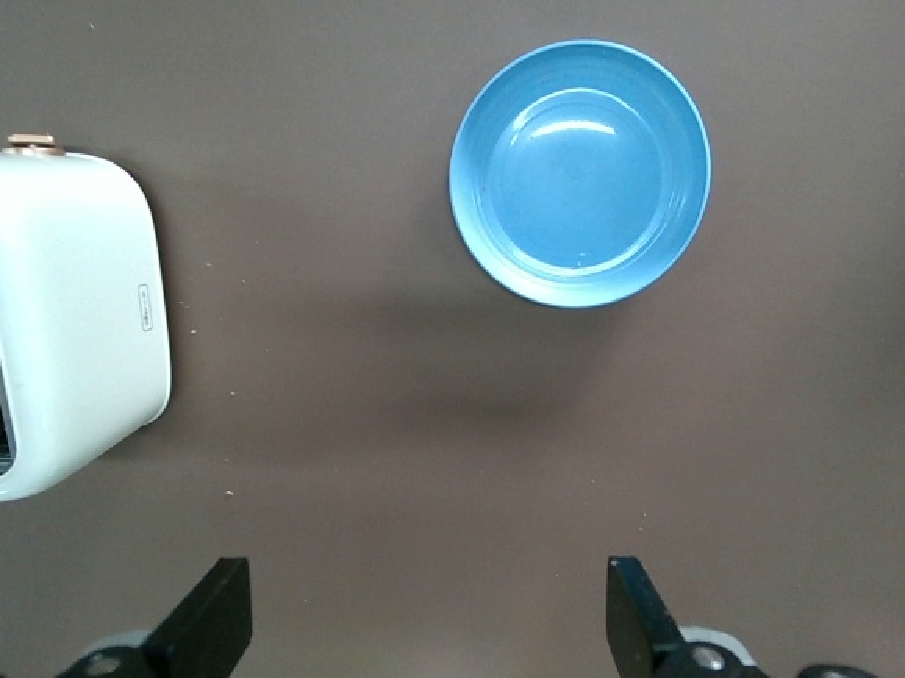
Input: My fingers need to get to the toaster at pixel <58, 342>. Left or right, up or down, forward or back, by how much each?
Output: left 254 mm, then up 41 mm, then forward 225 mm
